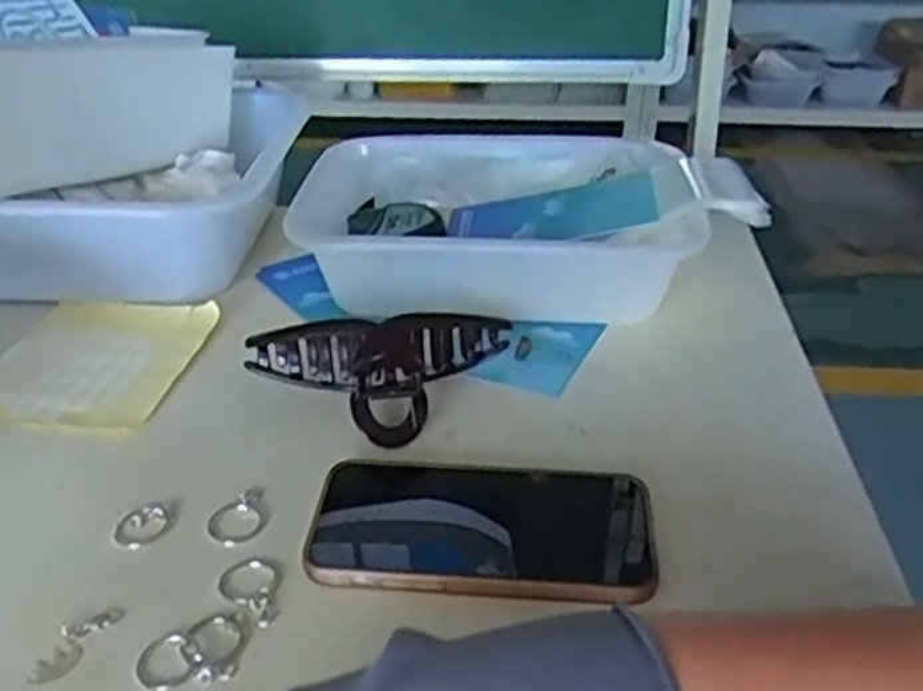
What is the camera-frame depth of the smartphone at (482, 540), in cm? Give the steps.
Edge pixels: (312, 522), (654, 540)
Actual size parallel to the image plane ≈ 14.9 cm
Size in pixels = sqrt((654 - 312)^2 + (540 - 522)^2) = 342 px
Focal length ≈ 940 px
Depth = focal length * actual size / size in pixels = 940 * 14.9 / 342 = 41.0 cm
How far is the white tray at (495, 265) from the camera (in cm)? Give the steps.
Edge pixels: (284, 221), (711, 232)
Actual size parallel to the image plane ≈ 28.4 cm
Size in pixels = sqrt((711 - 284)^2 + (232 - 221)^2) = 427 px
Depth = focal length * actual size / size in pixels = 940 * 28.4 / 427 = 62.5 cm
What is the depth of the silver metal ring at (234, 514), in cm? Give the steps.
Edge pixels: (207, 530), (264, 492)
Actual size parallel to the image plane ≈ 3.1 cm
Size in pixels = sqrt((264 - 207)^2 + (530 - 492)^2) = 69 px
Depth = focal length * actual size / size in pixels = 940 * 3.1 / 69 = 42.2 cm
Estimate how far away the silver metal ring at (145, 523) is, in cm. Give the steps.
Edge pixels: (113, 539), (169, 514)
Actual size parallel to the image plane ≈ 2.8 cm
Size in pixels = sqrt((169 - 113)^2 + (539 - 514)^2) = 61 px
Depth = focal length * actual size / size in pixels = 940 * 2.8 / 61 = 43.1 cm
